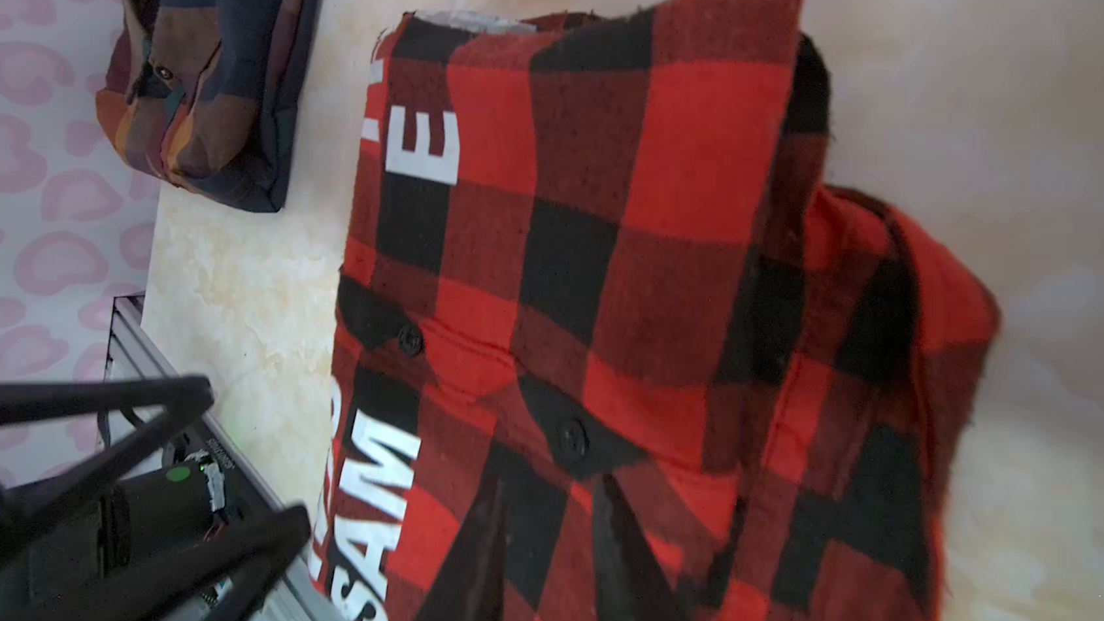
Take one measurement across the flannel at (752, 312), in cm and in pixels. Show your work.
Physical size ≈ 23.8 cm
Endpoints: (337, 309), (997, 315)
Size in pixels = √((997 − 337)² + (315 − 309)²) = 660 px
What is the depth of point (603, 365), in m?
0.134
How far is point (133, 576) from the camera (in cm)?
10.5
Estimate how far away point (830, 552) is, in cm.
14.1
